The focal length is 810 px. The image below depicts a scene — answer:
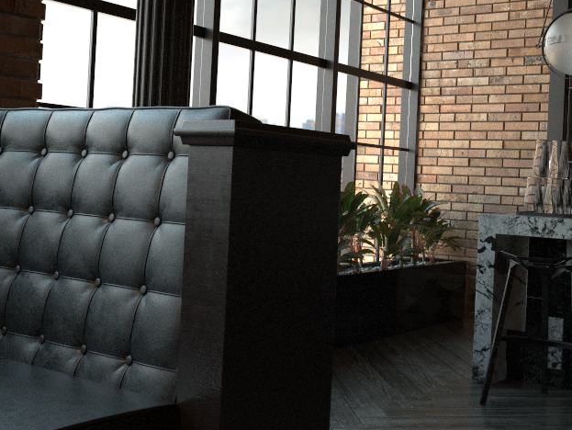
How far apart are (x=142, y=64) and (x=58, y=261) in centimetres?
85

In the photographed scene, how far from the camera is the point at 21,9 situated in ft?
11.9

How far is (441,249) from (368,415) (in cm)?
312

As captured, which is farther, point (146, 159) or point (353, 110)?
point (353, 110)

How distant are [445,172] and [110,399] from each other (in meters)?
4.99

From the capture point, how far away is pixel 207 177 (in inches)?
74.2

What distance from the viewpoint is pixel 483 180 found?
6.34 m

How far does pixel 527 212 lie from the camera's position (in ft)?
14.3

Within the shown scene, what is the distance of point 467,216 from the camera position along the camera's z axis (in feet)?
21.1

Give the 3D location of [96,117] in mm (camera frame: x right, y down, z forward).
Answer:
(-533, -278, 2342)

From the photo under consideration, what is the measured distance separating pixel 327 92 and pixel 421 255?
5.74 feet

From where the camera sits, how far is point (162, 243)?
6.78 ft

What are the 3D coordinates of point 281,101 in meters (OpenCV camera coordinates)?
(-0.03, -0.75, 5.40)

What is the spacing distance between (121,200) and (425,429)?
6.20ft

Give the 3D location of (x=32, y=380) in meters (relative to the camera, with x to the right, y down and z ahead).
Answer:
(-0.61, 0.40, 2.07)

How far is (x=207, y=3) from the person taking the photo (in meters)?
4.77

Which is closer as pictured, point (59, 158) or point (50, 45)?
point (59, 158)

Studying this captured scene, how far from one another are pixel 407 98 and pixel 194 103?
2481mm

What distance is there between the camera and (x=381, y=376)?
4.41 metres

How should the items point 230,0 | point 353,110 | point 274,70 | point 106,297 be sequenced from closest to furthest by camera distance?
point 106,297
point 230,0
point 274,70
point 353,110

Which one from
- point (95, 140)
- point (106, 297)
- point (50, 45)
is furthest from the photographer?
point (50, 45)

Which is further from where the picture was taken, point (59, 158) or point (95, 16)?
point (95, 16)

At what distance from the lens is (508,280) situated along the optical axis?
3.98 meters
